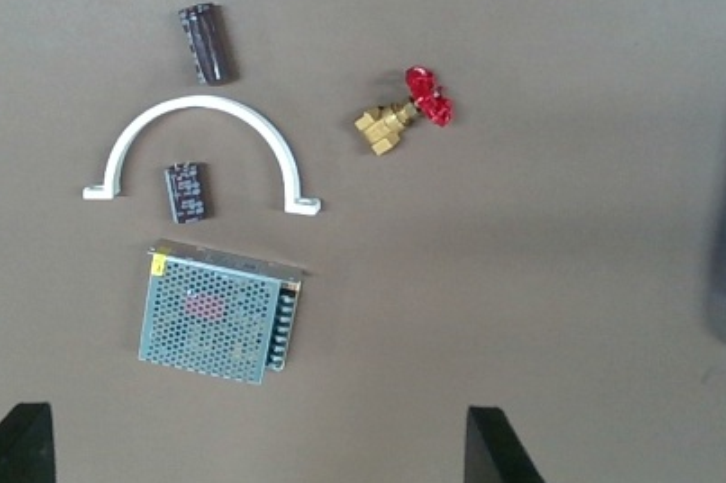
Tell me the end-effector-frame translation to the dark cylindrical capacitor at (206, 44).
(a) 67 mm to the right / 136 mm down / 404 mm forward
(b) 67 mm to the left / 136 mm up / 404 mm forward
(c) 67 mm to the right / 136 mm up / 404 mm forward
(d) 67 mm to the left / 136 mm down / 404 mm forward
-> b
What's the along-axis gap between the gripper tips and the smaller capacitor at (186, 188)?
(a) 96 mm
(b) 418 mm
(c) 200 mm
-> b
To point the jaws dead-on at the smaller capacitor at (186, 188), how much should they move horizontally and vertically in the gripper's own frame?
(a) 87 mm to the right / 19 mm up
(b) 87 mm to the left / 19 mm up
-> b
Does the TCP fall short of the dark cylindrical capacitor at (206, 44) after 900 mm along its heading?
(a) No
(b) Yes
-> a
